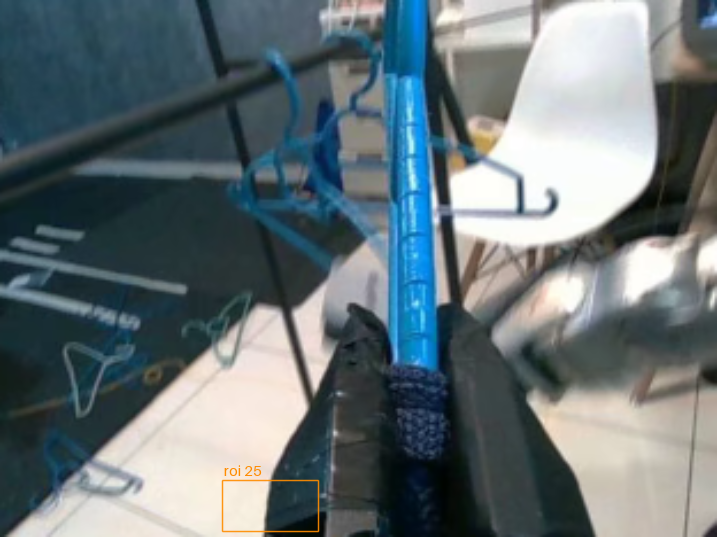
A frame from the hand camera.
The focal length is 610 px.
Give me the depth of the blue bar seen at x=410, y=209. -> 0.11 metres.
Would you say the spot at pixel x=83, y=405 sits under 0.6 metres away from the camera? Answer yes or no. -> No.
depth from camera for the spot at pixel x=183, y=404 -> 1.39 metres.
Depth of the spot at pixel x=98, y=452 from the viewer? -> 1.28 metres.
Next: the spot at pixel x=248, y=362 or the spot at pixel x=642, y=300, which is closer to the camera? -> The spot at pixel x=642, y=300.
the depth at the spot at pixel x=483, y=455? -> 0.07 metres.
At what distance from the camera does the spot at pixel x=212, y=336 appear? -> 1.60 metres.
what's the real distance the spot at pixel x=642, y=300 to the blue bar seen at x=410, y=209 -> 0.21 metres.
